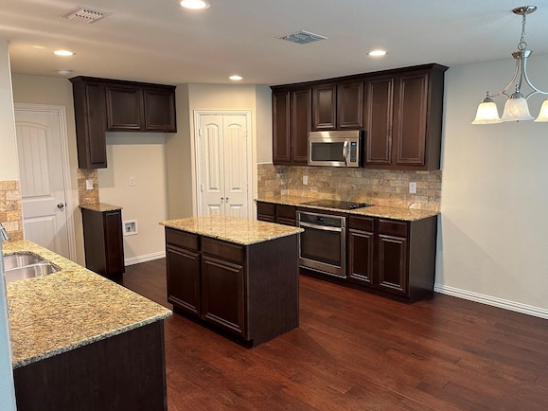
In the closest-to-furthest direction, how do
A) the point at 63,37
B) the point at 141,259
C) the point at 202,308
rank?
the point at 63,37 < the point at 202,308 < the point at 141,259

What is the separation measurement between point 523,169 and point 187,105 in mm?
3940

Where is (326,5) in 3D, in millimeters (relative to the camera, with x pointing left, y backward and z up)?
(-292, -2354, 1120)

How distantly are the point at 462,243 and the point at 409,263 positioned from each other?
2.19ft

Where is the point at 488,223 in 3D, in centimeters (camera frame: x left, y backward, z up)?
(-214, -421, -18)

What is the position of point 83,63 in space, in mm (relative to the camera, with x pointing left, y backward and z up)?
(1832, -4110, 1365)

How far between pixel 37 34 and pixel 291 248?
2480 mm

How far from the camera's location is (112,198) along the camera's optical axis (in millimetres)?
5560

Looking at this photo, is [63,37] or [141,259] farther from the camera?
[141,259]

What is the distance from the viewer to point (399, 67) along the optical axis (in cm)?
433

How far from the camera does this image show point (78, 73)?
15.3 feet

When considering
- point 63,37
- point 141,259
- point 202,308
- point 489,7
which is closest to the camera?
point 489,7

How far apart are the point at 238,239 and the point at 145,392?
1.47 m

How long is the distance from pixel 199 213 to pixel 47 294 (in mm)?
3543

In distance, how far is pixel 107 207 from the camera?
16.7ft

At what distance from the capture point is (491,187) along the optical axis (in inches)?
164

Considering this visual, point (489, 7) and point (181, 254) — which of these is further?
point (181, 254)

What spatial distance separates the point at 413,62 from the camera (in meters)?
4.04

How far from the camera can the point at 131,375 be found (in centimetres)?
193

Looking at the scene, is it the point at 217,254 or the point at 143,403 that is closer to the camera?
the point at 143,403

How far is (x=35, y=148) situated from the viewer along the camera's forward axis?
491 centimetres

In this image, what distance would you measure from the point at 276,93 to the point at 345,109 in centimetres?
118

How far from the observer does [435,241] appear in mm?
4596
